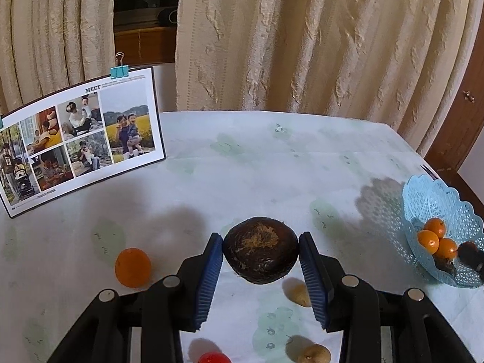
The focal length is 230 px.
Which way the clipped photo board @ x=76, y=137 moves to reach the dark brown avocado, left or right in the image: right.
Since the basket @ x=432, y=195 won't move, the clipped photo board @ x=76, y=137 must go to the right in the image to meet it.
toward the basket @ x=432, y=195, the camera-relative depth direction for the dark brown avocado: farther
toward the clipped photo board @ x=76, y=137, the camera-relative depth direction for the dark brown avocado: farther
